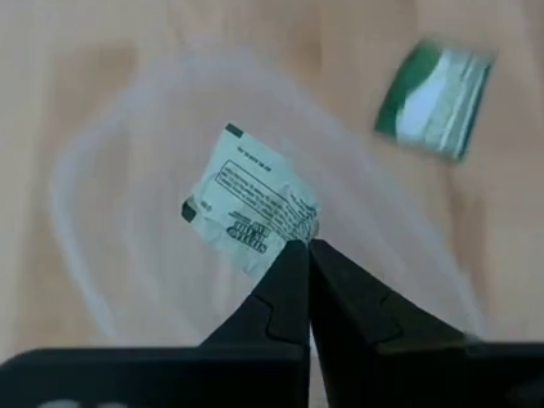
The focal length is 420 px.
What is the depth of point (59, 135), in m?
0.203
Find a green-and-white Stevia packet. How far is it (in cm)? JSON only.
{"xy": [428, 112], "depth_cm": 17.9}
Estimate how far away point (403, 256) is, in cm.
16.5
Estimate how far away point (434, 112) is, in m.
0.179
